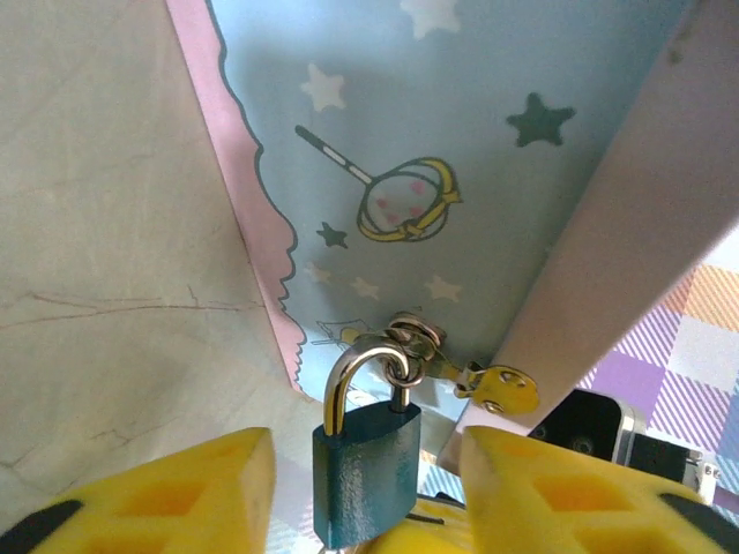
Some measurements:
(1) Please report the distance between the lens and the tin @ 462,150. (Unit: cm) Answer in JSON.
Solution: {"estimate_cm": 5.8}
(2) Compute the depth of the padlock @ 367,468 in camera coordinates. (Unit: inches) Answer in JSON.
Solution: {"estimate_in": 3.5}
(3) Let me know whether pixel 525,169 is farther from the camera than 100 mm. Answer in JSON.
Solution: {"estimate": false}
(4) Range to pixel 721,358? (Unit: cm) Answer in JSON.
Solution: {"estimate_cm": 65.2}
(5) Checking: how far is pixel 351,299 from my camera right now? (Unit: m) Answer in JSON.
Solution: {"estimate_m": 0.102}
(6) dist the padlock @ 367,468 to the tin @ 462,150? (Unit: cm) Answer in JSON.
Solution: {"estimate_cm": 6.4}
